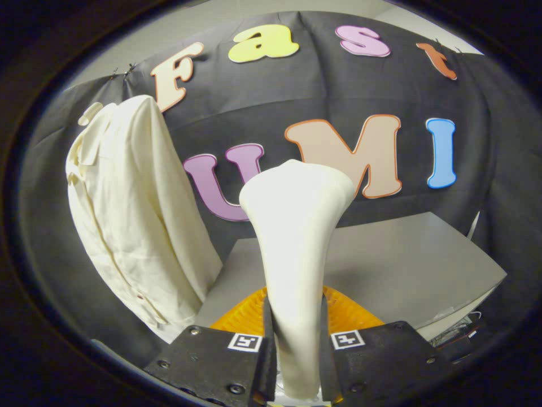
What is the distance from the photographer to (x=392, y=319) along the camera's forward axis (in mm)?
159

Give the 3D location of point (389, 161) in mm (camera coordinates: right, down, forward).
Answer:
(345, -148, 442)

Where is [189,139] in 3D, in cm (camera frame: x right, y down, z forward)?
(-28.0, -24.2, 52.8)

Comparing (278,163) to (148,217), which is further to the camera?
(278,163)

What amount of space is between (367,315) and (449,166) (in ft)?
2.290

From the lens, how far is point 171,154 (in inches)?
9.88

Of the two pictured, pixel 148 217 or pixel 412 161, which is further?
pixel 412 161

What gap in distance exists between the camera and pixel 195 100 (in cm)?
47.6

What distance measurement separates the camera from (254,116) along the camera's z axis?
0.470 m

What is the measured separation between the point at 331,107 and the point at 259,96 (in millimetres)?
208

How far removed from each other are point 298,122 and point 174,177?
36.5cm

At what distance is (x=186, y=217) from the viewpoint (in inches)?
10.90

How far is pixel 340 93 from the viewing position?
0.399m

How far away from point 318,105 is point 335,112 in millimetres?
53

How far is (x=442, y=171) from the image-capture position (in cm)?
41.2

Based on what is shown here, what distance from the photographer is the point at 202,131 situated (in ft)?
1.676
